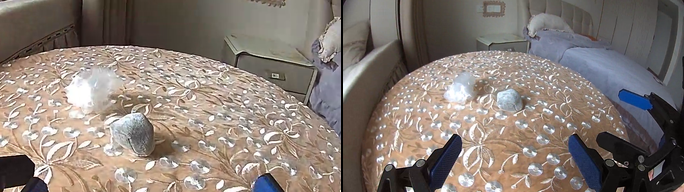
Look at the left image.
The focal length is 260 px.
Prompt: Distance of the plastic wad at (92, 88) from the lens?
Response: In camera coordinates, the plastic wad at (92, 88) has a depth of 358 mm.

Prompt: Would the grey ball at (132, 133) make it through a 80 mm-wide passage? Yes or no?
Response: Yes

